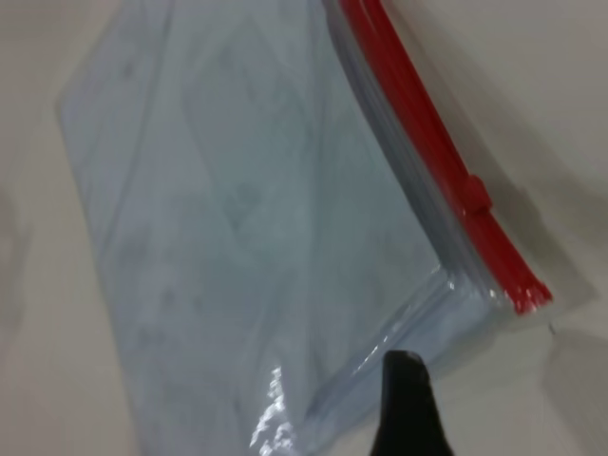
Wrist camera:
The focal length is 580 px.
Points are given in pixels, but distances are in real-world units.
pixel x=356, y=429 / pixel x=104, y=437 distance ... 18.2cm
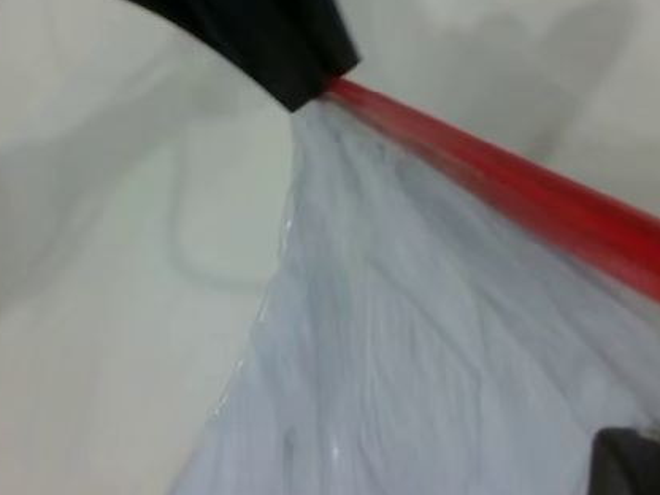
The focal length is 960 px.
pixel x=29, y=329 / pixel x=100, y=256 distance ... 5.4cm
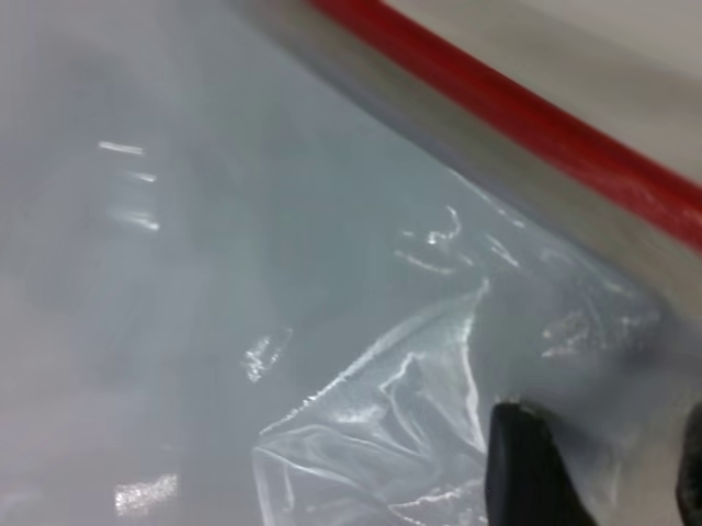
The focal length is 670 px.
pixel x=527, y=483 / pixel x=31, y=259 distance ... 17.1cm
